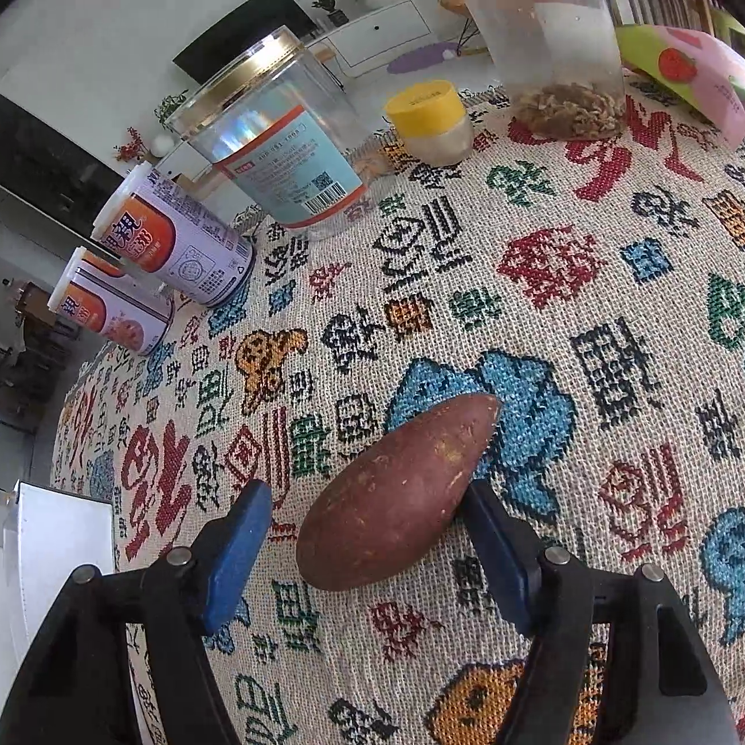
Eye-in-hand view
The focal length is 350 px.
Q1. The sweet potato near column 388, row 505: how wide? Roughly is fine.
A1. 3 cm

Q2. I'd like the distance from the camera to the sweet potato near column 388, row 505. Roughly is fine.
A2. 10 cm

